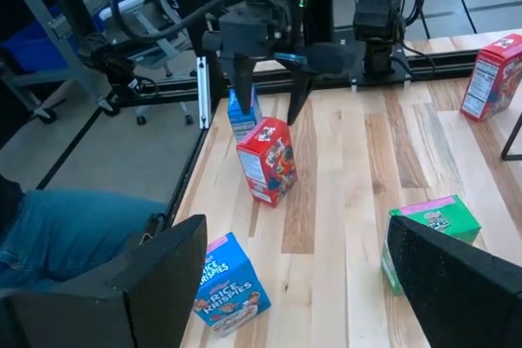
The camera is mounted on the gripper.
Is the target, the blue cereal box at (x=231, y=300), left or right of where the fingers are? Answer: left
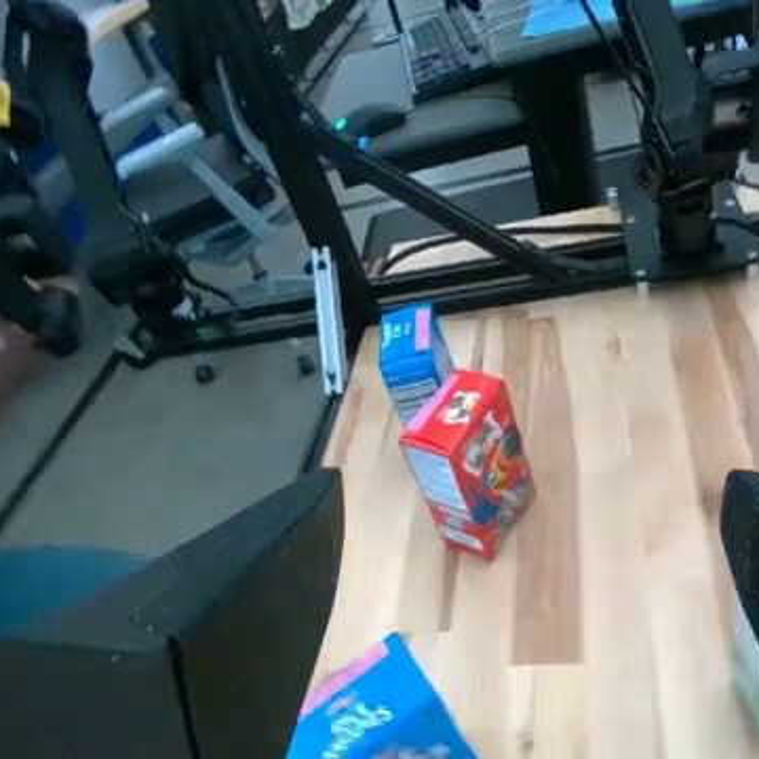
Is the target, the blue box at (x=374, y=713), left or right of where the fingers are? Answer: left
